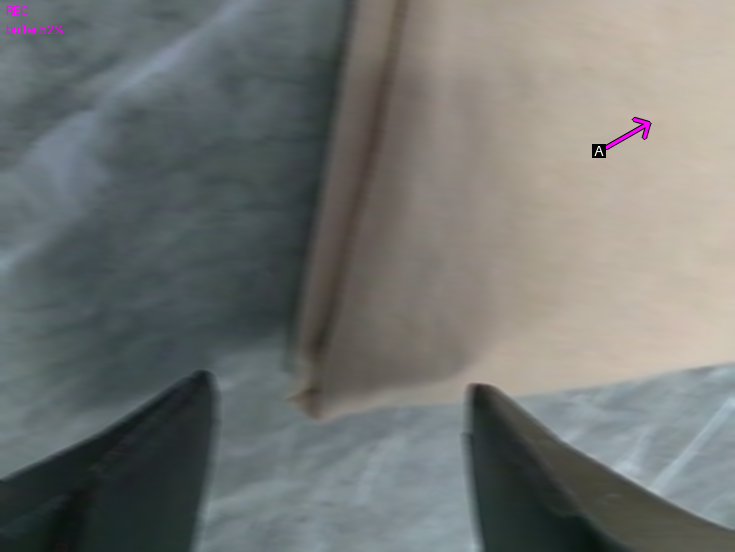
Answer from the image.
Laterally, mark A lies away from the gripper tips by 0.069 metres right.
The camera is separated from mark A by 0.163 metres.
